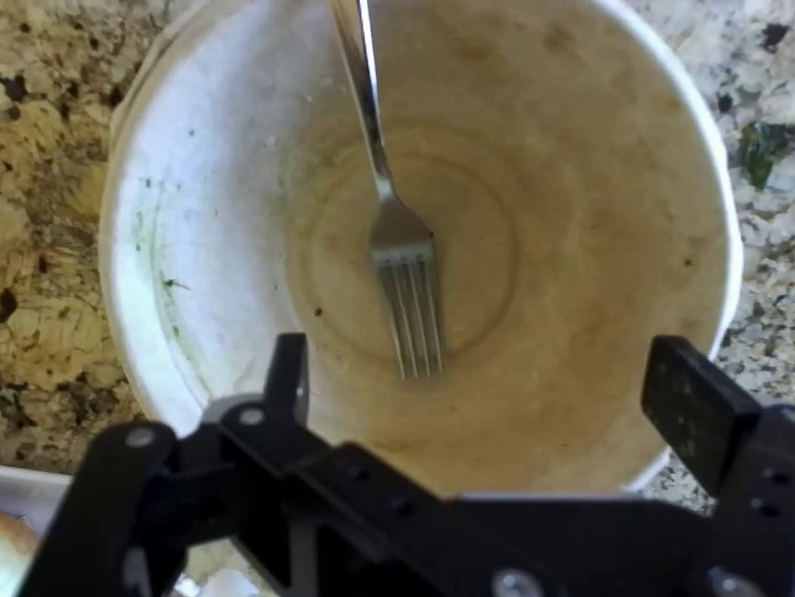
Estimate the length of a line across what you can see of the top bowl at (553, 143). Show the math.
Actual size ≈ 20.7 cm
Edges: (100, 246), (740, 246)
Size in pixels = 740 - 100 = 640 px
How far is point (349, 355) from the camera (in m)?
0.270
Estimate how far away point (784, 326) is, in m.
0.273
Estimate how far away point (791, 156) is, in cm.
25.4
